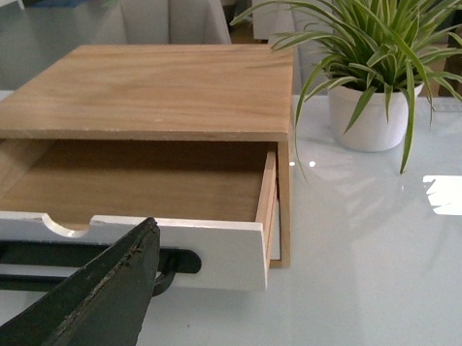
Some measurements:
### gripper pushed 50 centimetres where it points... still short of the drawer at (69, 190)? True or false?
False

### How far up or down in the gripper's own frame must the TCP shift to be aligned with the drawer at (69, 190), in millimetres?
Move the gripper 194 millimetres down.

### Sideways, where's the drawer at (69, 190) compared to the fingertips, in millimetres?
Something like 260 millimetres left.

